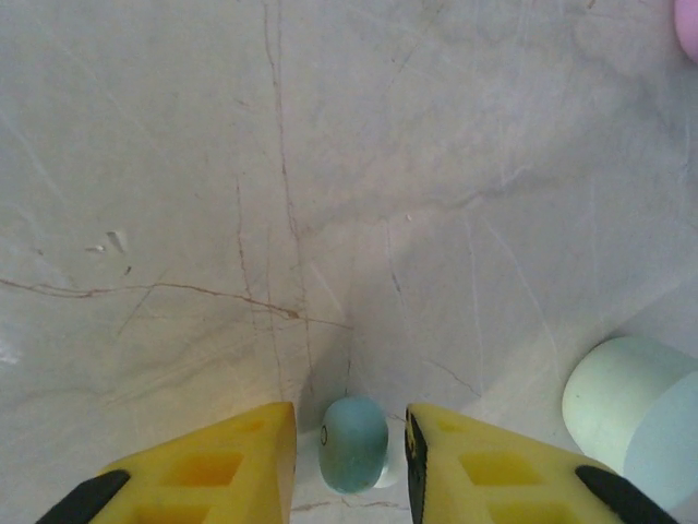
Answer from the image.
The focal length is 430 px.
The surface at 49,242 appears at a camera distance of 7 cm.
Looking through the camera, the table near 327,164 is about 8 cm away.
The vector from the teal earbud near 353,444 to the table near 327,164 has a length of 6 cm.
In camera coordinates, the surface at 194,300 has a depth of 8 cm.
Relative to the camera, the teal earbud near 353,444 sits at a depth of 9 cm.
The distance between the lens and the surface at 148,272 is 7 cm.
